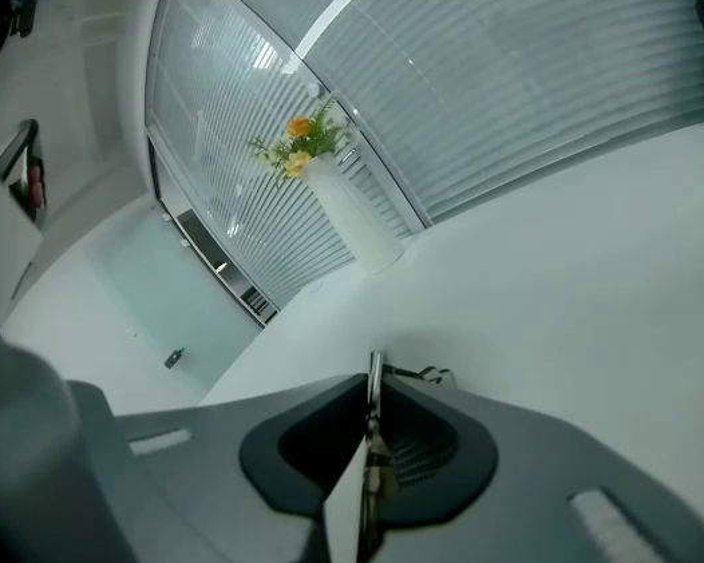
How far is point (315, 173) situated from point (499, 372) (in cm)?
36.5

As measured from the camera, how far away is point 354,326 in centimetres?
28.6

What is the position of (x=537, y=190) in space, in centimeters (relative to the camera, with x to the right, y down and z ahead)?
(28.1, -14.1, 21.9)

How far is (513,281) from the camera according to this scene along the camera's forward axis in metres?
0.148

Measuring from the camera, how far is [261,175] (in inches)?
23.83

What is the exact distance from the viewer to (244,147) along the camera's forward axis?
0.564m

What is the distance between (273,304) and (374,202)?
981 millimetres

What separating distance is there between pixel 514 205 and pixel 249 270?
3.992 ft

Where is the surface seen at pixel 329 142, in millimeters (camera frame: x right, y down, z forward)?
(-43, -244, 314)

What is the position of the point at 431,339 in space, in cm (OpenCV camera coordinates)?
(7.1, 5.3, 17.0)

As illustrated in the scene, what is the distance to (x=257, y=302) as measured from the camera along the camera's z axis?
2.316 m

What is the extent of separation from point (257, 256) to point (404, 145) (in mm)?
854

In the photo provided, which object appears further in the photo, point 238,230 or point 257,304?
point 257,304

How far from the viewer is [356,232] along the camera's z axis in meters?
0.358

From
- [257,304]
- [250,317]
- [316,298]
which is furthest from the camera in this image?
[257,304]

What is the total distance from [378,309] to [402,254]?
14.7 centimetres

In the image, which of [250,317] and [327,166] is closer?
[327,166]

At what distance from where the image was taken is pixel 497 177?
0.286 m

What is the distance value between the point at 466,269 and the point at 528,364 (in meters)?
0.137

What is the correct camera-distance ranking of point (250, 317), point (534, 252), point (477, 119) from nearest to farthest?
point (534, 252) < point (477, 119) < point (250, 317)

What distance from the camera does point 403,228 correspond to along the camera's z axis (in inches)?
17.60

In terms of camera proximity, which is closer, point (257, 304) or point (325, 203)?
point (325, 203)

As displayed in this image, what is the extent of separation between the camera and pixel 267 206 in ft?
2.253
